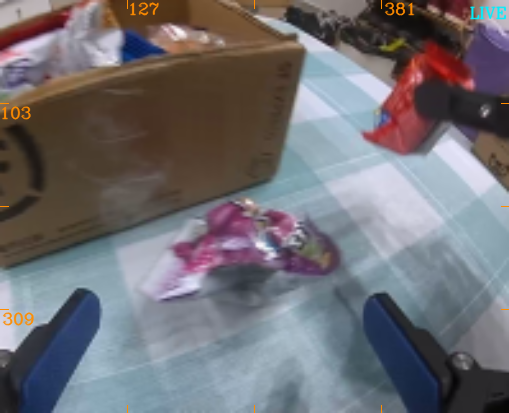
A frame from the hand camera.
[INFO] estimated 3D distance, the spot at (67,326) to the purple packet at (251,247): 81 mm
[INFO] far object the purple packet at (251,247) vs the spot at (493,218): the spot at (493,218)
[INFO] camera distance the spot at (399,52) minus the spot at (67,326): 1385 mm
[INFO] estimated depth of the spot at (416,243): 241 mm
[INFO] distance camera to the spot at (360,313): 195 mm
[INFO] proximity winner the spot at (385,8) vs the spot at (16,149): the spot at (16,149)
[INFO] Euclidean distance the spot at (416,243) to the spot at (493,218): 133 mm
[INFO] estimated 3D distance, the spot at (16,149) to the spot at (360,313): 219 mm
